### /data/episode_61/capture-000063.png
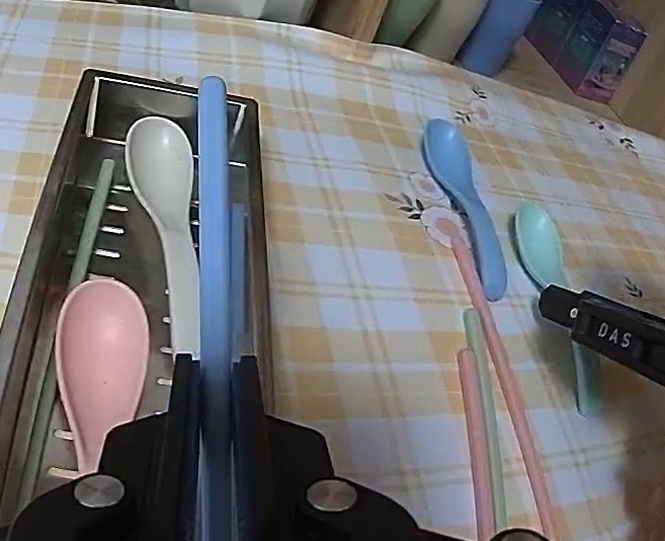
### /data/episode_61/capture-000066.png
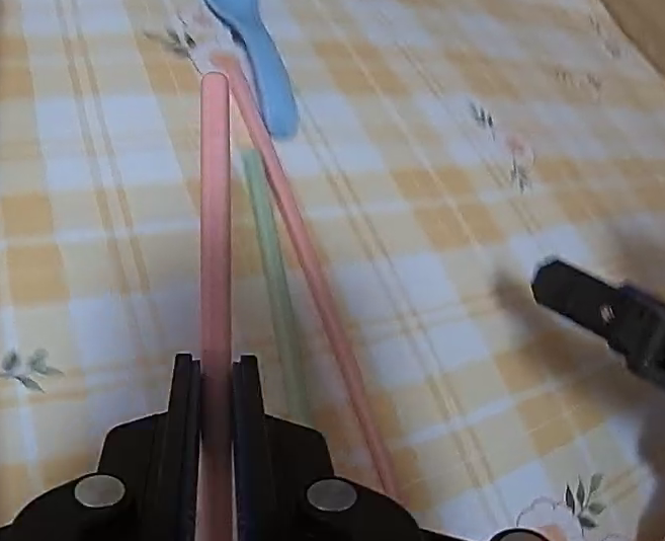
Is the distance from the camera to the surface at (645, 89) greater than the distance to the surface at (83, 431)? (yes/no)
yes
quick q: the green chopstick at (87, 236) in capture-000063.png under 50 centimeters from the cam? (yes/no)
yes
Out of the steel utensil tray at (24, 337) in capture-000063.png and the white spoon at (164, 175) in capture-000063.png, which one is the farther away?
the white spoon
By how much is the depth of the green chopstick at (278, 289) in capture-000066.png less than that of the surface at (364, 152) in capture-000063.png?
17.6 centimeters
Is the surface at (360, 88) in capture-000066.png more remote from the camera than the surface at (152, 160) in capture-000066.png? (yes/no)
yes
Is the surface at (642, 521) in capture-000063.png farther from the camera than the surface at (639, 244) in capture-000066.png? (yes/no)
no
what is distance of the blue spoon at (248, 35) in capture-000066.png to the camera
approximately 29.8 centimeters
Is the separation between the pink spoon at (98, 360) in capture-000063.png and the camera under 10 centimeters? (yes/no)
no
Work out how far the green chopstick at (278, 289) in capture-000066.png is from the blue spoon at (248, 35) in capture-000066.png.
approximately 14.2 centimeters
